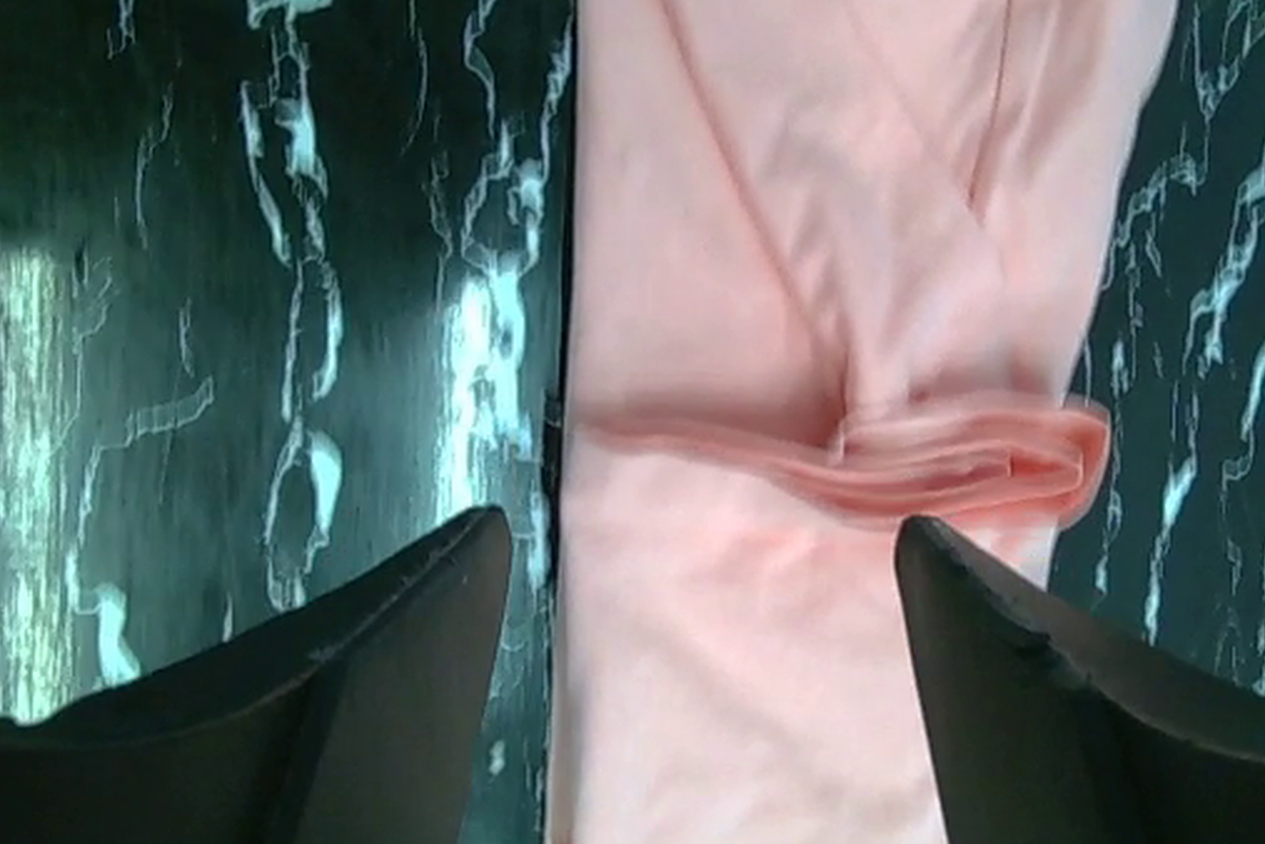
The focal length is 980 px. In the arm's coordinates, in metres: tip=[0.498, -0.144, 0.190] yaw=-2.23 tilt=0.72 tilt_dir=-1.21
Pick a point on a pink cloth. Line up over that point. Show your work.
Pink cloth: at (874, 21)
Going straight down, the gripper lands at: (473, 331)
Gap right in the image ≈ 0.131 m
Gap up in the image ≈ 0.097 m
Image right, in the arm's axes = (cos(yaw), sin(yaw)) = (cos(-2.23), sin(-2.23)) = (-0.612, -0.790)
Image up, in the arm's axes = (-sin(yaw), cos(yaw)) = (0.790, -0.612)
Move = gap right × image right + gap up × image up = 0.131 × (-0.612, -0.790) + 0.097 × (0.790, -0.612) = (-0.004, -0.163) m
Goal = tip + move = (0.498, -0.144) + (-0.004, -0.163) = (0.494, -0.307) m
Distance to move = √((-0.004)² + (-0.163)²) = 0.163 m
Lined up before moving (within 0.02 m)? 0.163 ≥ 0.02, so no
